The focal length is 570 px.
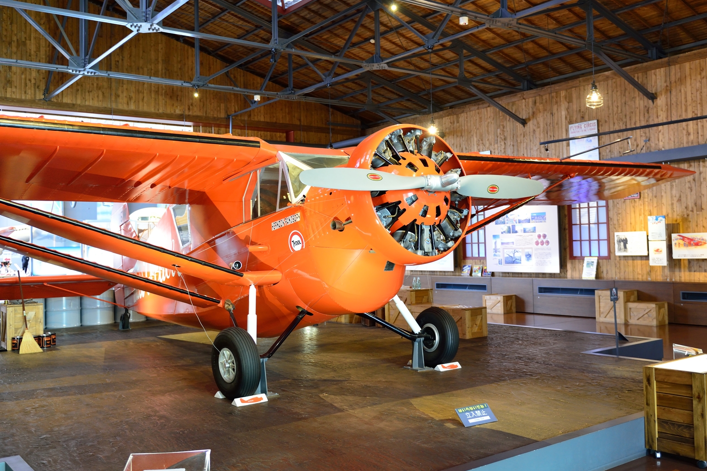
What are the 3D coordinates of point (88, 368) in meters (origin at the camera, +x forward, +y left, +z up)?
(7.01, 3.19, -1.60)

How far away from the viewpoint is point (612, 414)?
4445mm

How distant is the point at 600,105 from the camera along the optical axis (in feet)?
37.1

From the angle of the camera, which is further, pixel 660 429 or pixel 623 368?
pixel 623 368

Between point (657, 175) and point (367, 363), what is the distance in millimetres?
4722

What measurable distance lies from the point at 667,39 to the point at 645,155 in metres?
2.62

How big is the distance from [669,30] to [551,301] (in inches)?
267

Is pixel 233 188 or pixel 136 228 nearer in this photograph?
pixel 233 188

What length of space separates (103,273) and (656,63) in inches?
492

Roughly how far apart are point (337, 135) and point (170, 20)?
6.87m

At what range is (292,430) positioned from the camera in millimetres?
4392

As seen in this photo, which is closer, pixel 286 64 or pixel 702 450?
pixel 702 450

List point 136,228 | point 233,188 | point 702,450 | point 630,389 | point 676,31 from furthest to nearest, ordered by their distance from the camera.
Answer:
1. point 676,31
2. point 136,228
3. point 233,188
4. point 630,389
5. point 702,450

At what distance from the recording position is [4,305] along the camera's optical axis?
855cm

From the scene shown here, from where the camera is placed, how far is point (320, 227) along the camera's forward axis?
17.0ft

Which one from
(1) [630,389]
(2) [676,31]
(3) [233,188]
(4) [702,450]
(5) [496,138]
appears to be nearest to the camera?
(4) [702,450]

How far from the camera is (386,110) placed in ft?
60.0

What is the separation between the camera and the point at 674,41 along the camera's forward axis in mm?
12317

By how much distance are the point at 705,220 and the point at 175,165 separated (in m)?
11.3

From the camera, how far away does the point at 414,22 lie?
1390 cm

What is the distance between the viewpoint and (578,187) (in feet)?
27.6

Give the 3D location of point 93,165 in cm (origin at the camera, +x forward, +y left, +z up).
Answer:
(530, 238, 65)

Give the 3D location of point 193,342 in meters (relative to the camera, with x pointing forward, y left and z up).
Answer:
(9.03, 2.49, -1.66)
